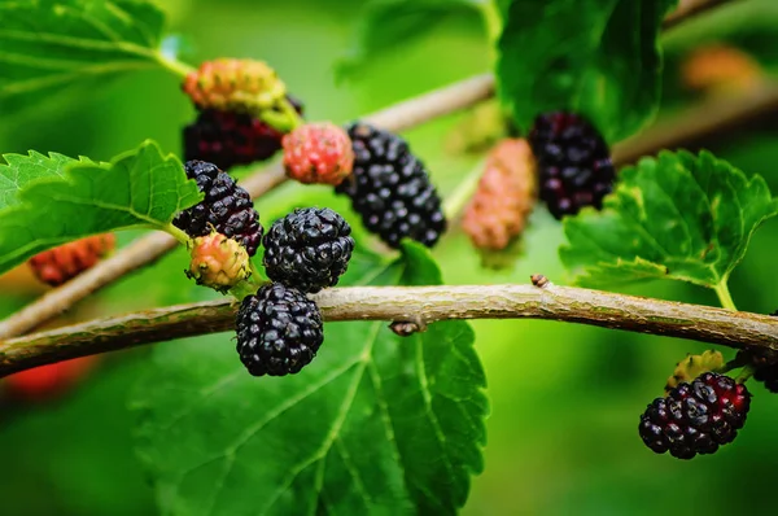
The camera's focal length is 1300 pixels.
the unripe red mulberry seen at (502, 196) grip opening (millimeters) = 11
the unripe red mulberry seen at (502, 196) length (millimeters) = 21
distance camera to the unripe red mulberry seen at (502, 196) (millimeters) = 236
